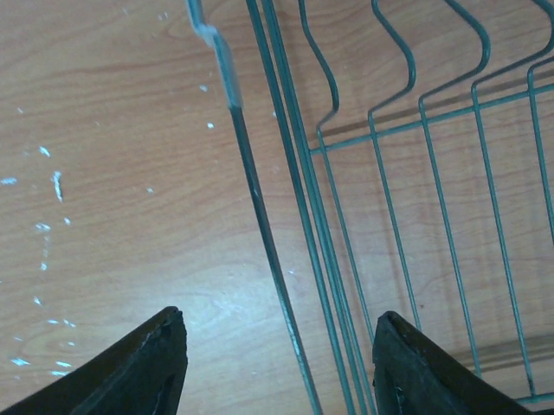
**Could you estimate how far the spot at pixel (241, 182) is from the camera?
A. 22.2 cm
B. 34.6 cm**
A

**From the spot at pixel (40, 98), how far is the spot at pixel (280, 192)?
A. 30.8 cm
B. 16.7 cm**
B

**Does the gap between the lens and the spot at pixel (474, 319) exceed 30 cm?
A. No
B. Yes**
A

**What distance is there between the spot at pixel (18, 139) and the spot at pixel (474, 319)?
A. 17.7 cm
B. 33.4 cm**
B

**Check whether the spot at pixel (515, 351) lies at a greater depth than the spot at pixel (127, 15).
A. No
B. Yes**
B

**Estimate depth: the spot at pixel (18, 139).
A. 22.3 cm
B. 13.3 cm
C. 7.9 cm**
A

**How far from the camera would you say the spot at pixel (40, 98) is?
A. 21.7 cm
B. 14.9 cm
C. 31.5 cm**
A

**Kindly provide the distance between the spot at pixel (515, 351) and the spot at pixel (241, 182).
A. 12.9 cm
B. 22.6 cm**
B

